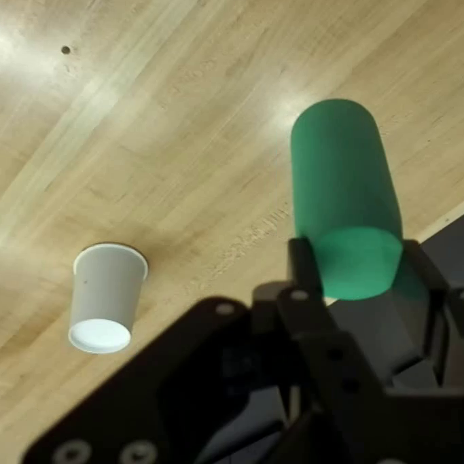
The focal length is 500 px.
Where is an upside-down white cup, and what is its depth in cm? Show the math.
Position in the image: (106, 298)
Opposite edges: (104, 353), (112, 243)
Size in pixels = √((112 - 104)² + (353 - 243)²) = 110 px
Physical size ≈ 11.2 cm
Distance = focal length × physical size / size in pixels = 500 × 11.2 / 110 = 50.9 cm
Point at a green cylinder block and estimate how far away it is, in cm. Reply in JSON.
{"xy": [344, 172], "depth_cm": 17.3}
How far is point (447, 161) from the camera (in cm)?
49.6
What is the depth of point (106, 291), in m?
0.488
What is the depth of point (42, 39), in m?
0.379
